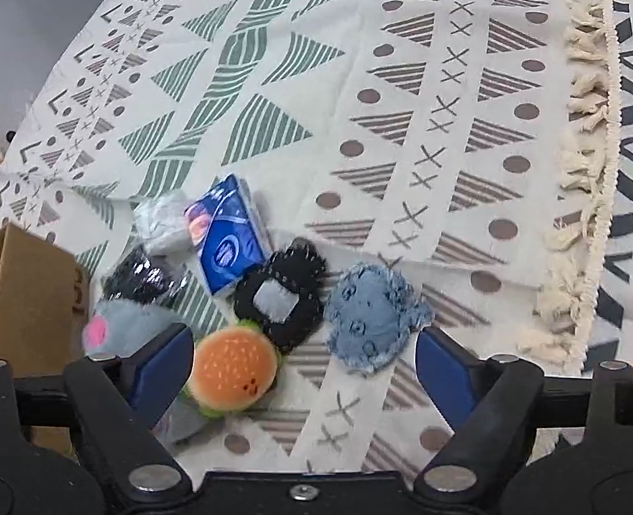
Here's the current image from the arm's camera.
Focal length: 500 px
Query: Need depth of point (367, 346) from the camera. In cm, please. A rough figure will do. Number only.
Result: 28
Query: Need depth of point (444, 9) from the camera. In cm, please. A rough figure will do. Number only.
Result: 36
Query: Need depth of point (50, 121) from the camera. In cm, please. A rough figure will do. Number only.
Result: 60
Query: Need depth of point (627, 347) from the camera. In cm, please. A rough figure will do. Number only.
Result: 21
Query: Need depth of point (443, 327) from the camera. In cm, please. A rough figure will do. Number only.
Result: 27
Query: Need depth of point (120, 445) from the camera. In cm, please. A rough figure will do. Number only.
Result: 6
